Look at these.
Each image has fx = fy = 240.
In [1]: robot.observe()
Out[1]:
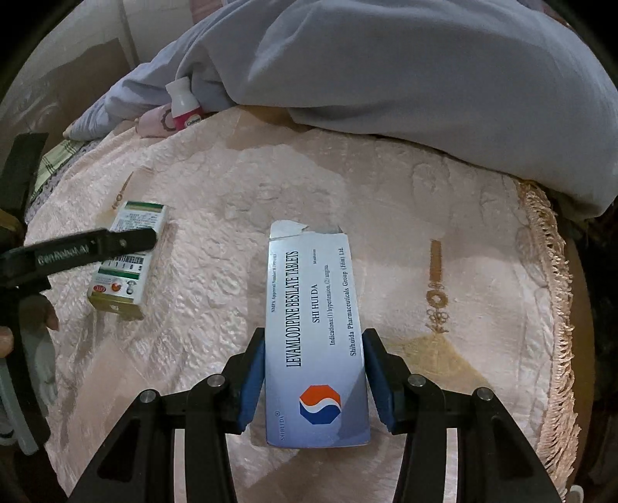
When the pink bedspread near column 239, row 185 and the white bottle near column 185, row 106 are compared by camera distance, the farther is the white bottle.
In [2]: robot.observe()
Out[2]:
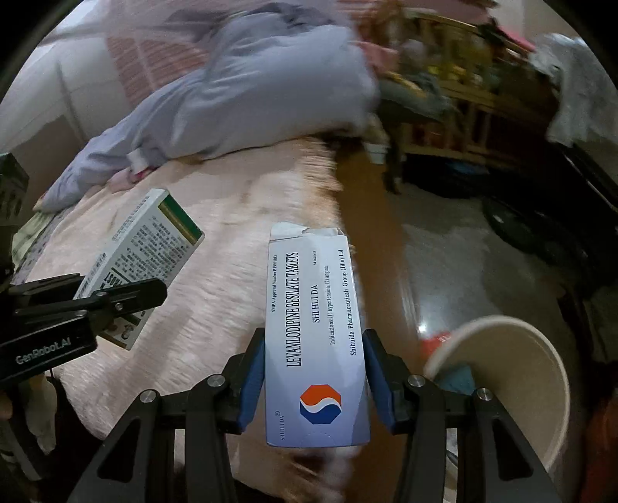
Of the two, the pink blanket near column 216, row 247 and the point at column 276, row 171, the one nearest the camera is the pink blanket near column 216, row 247.
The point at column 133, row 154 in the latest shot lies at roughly 42 cm from the camera.
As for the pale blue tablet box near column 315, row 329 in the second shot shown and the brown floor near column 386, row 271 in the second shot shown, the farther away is the brown floor.
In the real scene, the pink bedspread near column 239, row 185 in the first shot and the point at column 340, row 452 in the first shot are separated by 22 cm, point to point.
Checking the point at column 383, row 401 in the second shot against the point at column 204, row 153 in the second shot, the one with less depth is the point at column 383, row 401 in the second shot.
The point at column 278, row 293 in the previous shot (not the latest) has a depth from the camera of 12 cm.
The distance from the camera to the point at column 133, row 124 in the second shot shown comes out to 40 cm.
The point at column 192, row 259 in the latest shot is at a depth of 26 cm.
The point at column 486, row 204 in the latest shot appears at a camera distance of 85 cm.
